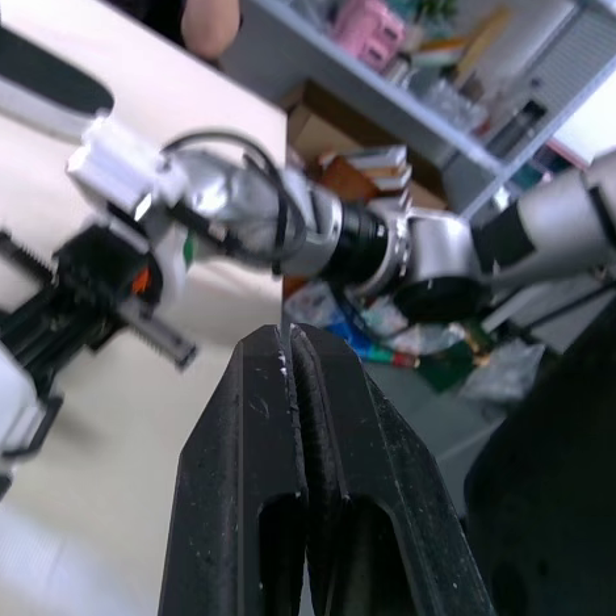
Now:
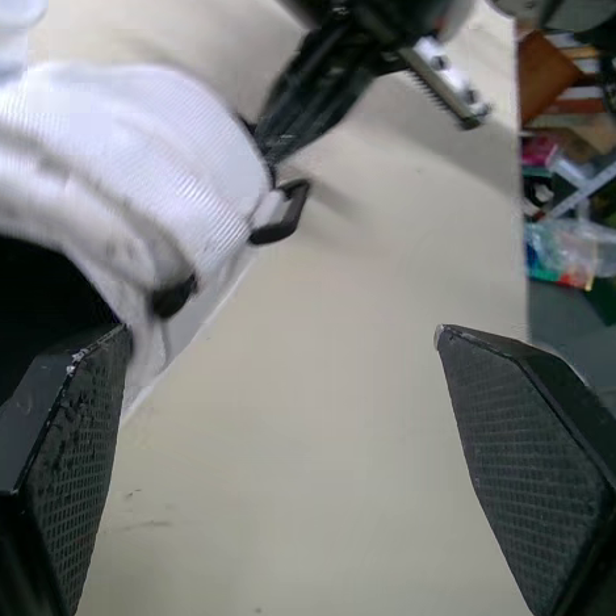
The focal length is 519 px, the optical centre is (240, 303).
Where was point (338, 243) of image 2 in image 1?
[85, 410]
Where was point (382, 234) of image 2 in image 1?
[132, 393]
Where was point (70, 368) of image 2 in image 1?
on the gripper
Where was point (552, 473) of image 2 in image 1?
on the gripper
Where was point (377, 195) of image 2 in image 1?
[130, 357]
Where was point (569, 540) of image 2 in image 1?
on the gripper
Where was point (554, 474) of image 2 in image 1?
on the gripper
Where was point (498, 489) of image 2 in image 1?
on the gripper
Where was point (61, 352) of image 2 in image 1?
on the gripper
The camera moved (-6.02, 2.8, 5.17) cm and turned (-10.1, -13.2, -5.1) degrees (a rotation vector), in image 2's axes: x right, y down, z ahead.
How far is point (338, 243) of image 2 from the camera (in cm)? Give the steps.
Same point in image 1: (85, 410)
Lens distortion: small
Without the rotation = (85, 410) rotated by (10.1, 13.2, 5.1) degrees = (206, 306)
Disparity in x = 206 - 338 = -132 px
Pixels from centre = 206 - 240 = -34 px
Depth = (focal length × move right - pixels from centre × move ahead) / disparity = (519 × (-6.02) - (-34) × 5.17) / (-132) = (-3124.38 - (-175.78)) / (-132) = -2948.6 / (-132) = 22.3 cm
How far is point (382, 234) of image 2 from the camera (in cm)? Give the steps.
Same point in image 1: (132, 393)
Lens distortion: small
Without the rotation = (132, 393) rotated by (10.1, 13.2, 5.1) degrees = (251, 295)
Disparity in x = 251 - 382 = -131 px
Pixels from centre = 251 - 240 = 11 px
Depth = (focal length × move right - pixels from centre × move ahead) / disparity = (519 × (-6.02) - 11 × 5.17) / (-131) = (-3124.38 - 56.87) / (-131) = -3181.25 / (-131) = 24.3 cm
